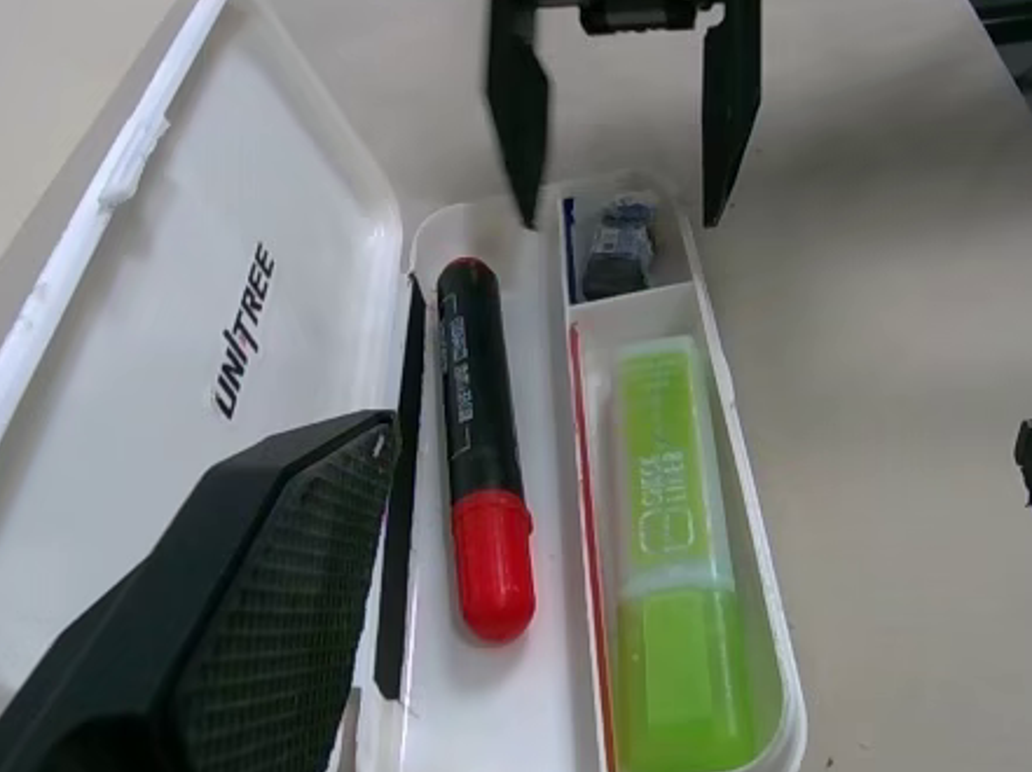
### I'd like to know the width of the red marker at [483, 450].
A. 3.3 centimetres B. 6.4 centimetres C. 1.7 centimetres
C.

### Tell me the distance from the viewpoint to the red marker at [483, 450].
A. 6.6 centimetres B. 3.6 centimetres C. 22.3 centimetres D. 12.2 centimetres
C.

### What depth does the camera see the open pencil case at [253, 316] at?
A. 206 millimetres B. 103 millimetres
A.

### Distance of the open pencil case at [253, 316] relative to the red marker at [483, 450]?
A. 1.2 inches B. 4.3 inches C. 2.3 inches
C.

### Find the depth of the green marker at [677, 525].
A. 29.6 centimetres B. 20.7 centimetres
B.

